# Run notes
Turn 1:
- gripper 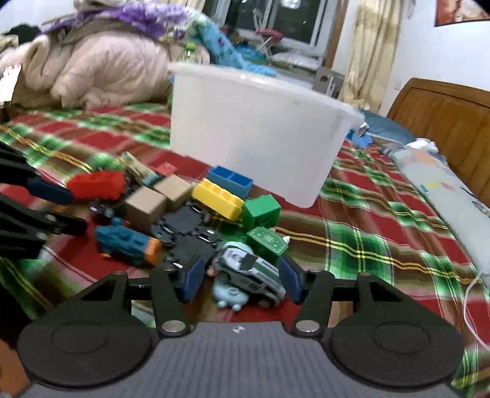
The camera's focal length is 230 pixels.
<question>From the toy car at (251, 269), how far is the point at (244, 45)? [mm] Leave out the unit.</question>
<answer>2838</answer>
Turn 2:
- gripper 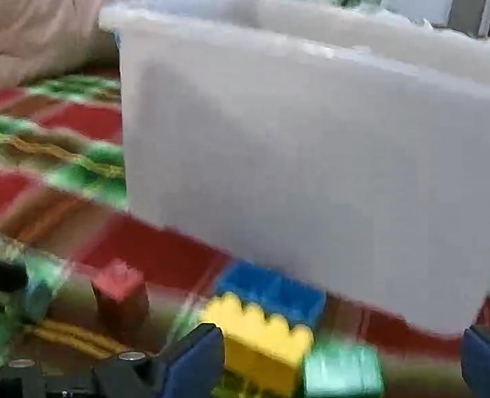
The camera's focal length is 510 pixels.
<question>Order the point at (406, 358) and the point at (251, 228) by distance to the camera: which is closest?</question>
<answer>point at (406, 358)</answer>
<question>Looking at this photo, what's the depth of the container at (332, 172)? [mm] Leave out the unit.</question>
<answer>248</answer>
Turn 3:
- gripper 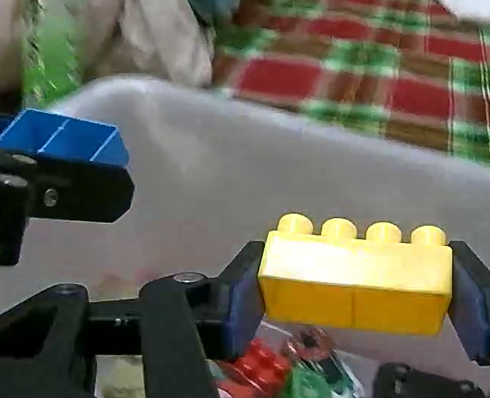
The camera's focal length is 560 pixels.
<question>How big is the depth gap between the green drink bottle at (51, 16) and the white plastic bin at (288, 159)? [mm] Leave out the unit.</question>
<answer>180</answer>
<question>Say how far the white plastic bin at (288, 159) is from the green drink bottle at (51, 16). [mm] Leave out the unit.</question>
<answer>296</answer>
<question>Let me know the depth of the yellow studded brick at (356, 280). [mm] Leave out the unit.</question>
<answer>122</answer>
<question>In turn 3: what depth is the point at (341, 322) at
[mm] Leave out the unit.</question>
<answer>127</answer>
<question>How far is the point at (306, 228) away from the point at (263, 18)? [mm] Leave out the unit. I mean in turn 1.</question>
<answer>2936</answer>
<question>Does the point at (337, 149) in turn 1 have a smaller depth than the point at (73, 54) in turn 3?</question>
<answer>yes</answer>
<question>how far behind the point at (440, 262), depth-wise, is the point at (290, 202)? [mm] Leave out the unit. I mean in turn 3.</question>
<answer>161</answer>
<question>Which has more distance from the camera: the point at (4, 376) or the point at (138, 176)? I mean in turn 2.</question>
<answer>point at (138, 176)</answer>
